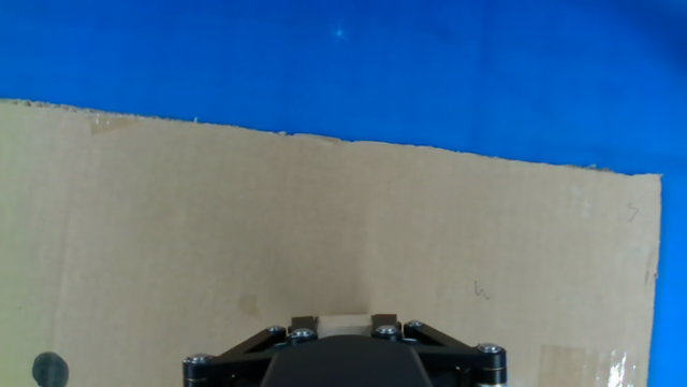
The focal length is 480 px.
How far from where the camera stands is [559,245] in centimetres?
29.4

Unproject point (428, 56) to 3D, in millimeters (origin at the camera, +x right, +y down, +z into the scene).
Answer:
(51, -89, 302)

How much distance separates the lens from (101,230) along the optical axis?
0.293 metres

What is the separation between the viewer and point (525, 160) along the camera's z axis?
29.8cm

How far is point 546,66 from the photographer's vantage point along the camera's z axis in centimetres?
30.2

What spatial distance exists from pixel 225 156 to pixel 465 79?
15.5cm

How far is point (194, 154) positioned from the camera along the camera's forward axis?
0.296 metres

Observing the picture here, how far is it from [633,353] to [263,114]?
10.50 inches

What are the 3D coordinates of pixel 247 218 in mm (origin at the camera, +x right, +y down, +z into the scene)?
(-61, 11, 294)

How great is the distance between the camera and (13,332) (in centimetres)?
28.8

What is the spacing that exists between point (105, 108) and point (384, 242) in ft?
0.623

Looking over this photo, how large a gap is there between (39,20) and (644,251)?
400 millimetres

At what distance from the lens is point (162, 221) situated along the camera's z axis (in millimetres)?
293

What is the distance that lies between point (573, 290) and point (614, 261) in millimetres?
31

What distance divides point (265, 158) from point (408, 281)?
0.114 m

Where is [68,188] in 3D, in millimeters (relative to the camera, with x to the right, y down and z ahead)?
(-169, -7, 294)

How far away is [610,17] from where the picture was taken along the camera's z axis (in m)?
0.304

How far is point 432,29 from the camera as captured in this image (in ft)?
0.995
